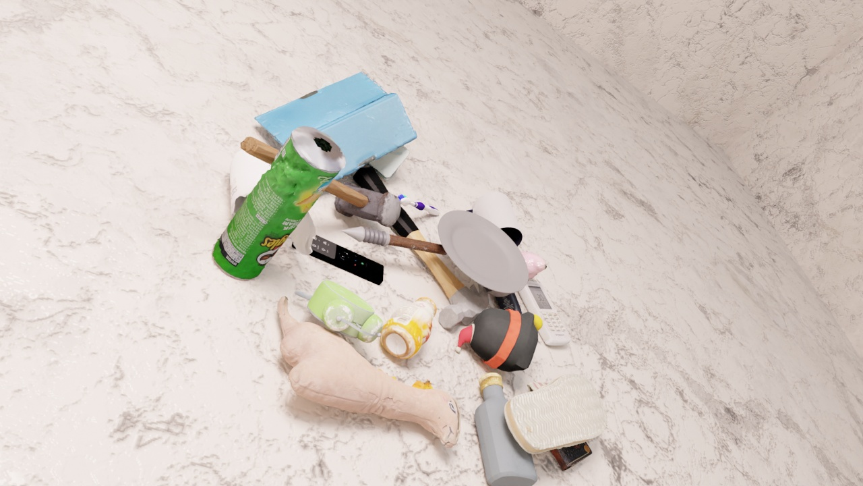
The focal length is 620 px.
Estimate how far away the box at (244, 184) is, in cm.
86.6
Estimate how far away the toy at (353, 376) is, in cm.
79.4
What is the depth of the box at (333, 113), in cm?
103.6
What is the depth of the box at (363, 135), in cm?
114.8
